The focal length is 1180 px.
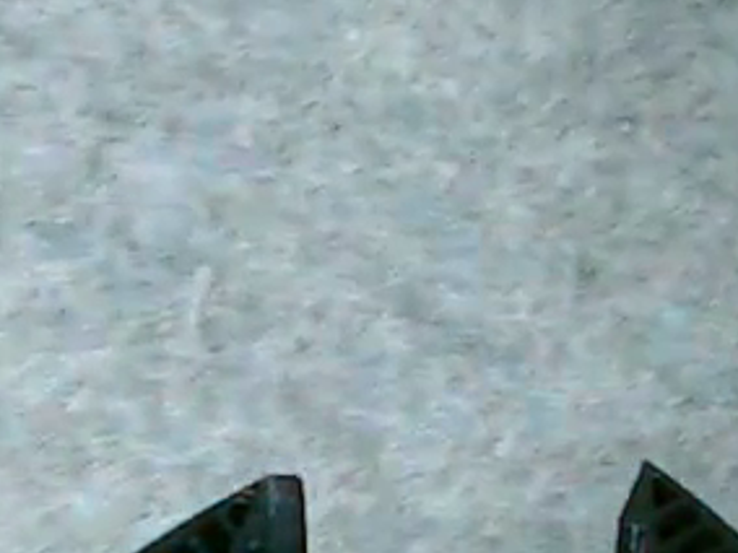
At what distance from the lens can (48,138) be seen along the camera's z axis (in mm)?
229

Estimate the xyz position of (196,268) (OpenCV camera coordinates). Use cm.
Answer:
(-3.4, -0.2, 23.3)

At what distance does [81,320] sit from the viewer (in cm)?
23.3

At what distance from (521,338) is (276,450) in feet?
0.179

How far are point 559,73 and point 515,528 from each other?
93mm

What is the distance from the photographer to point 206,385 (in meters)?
0.236

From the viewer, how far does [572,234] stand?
0.236 metres

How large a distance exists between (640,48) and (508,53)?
0.084 ft

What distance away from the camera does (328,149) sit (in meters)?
0.231

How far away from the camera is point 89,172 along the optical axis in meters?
0.230

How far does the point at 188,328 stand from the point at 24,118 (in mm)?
51

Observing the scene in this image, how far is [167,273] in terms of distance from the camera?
0.765ft

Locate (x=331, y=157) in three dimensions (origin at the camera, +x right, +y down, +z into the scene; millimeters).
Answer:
(-7, -23, 232)

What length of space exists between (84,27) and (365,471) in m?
0.104

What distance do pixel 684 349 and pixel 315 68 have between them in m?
0.093

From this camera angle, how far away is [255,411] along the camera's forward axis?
0.238 metres

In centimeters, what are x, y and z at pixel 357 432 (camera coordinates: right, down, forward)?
(-0.2, 3.2, 24.0)

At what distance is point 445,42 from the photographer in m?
0.229
